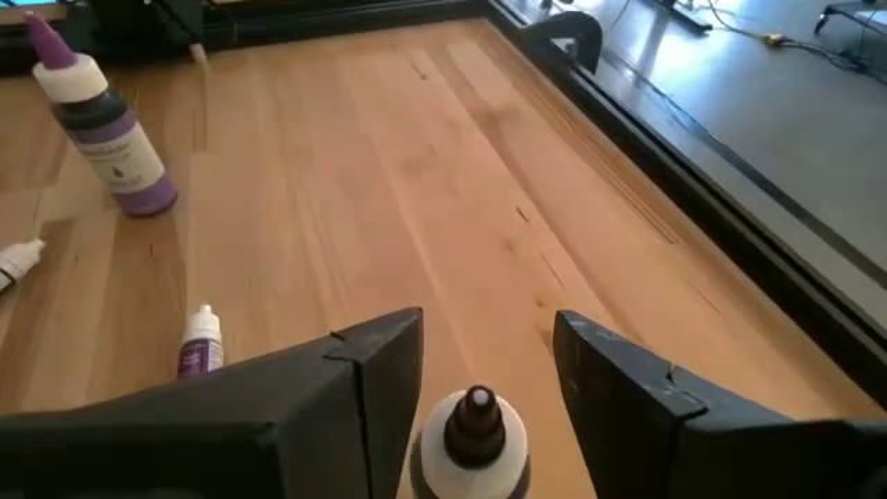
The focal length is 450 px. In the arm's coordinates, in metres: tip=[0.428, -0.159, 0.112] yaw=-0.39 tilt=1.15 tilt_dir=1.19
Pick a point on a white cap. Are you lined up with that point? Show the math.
White cap: pixel (20, 255)
Spot straight below the gripper: (479, 487)
Error right in the picture ≈ -0.261 m
Error up in the picture ≈ 0.113 m
Picture right, in the arm's axes = (cos(yaw), sin(yaw)) = (cos(-0.39), sin(-0.39)) = (0.925, -0.380)
Picture up, in the arm's axes = (-sin(yaw), cos(yaw)) = (0.380, 0.925)
Move = error right × picture right + error up × picture up = -0.261 × (0.925, -0.380) + 0.113 × (0.380, 0.925) = (-0.198, 0.204) m
New position = tip + move = (0.428, -0.159) + (-0.198, 0.204) = (0.230, 0.045) m
Length of the move = √((-0.198)² + 0.204²) = 0.284 m
Lined up (within 0.02 m)? 0.284 ≥ 0.02, so no
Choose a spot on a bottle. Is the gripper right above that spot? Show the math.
Bottle: pixel (93, 115)
Spot straight below the gripper: (479, 487)
Error right in the picture ≈ -0.210 m
Error up in the picture ≈ 0.160 m
Picture right, in the arm's axes = (cos(yaw), sin(yaw)) = (cos(-0.39), sin(-0.39)) = (0.925, -0.380)
Picture up, in the arm's axes = (-sin(yaw), cos(yaw)) = (0.380, 0.925)
Move = error right × picture right + error up × picture up = -0.210 × (0.925, -0.380) + 0.160 × (0.380, 0.925) = (-0.133, 0.228) m
New position = tip + move = (0.428, -0.159) + (-0.133, 0.228) = (0.295, 0.069) m
Length of the move = √((-0.133)² + 0.228²) = 0.264 m
Lined up (within 0.02 m)? 0.264 ≥ 0.02, so no
